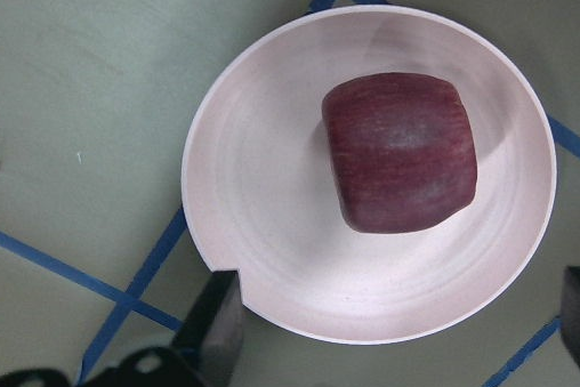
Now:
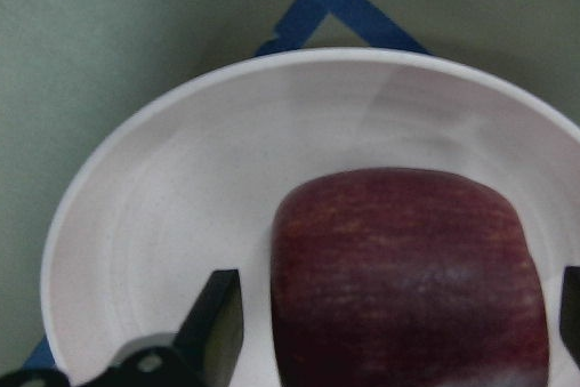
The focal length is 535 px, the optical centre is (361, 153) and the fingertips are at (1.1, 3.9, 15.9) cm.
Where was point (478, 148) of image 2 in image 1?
[436, 67]
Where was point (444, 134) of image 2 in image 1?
[415, 59]
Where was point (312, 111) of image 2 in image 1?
[334, 52]
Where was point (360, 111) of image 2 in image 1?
[363, 50]
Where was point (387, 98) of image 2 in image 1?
[379, 40]
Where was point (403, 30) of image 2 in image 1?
out of view
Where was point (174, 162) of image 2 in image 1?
[254, 92]
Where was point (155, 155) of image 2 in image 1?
[244, 88]
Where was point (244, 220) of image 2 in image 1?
[298, 128]
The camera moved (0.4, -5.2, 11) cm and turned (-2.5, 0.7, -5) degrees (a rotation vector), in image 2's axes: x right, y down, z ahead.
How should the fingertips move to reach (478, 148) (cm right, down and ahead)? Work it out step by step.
Same point in image 1: (436, 67)
Lens distortion: small
Corrected for the turn = (436, 67) rotated by (2.5, -0.7, 5) degrees = (438, 50)
Shift in y = 50 - 148 = -98 px
Pixels from centre = 50 - 153 = -103 px
Depth = (focal length * move down - pixels from centre * move ahead) / shift = (535 * (-5.2) - (-103) * 11) / (-98) = (-2782 - (-1133)) / (-98) = -1649 / (-98) = 16.8 cm
Right of the camera = (x - centre x) * depth / focal length = (478 - 361) * 16.8 / 535 = 3.7 cm
Down from the camera = (y - centre y) * depth / focal length = (148 - 153) * 16.8 / 535 = -0.2 cm
From the fingertips = (right, down, depth) - fingertips = (3.7, -0.2, 16.8) - (1.1, 3.9, 15.9) = (2.6, -4.1, 0.9) cm
Between the fingers? no
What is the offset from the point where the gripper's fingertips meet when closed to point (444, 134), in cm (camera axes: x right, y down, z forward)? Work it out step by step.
Same point in image 1: (415, 59)
Lens distortion: small
Corrected for the turn = (415, 59) rotated by (2.5, -0.7, 5) degrees = (418, 40)
Shift in y = 40 - 134 = -94 px
Pixels from centre = 40 - 153 = -113 px
Depth = (focal length * move down - pixels from centre * move ahead) / shift = (535 * (-5.2) - (-113) * 11) / (-94) = (-2782 - (-1243)) / (-94) = -1539 / (-94) = 16.4 cm
Right of the camera = (x - centre x) * depth / focal length = (444 - 361) * 16.4 / 535 = 2.5 cm
Down from the camera = (y - centre y) * depth / focal length = (134 - 153) * 16.4 / 535 = -0.6 cm
From the fingertips = (right, down, depth) - fingertips = (2.5, -0.6, 16.4) - (1.1, 3.9, 15.9) = (1.4, -4.5, 0.5) cm
Between the fingers? no
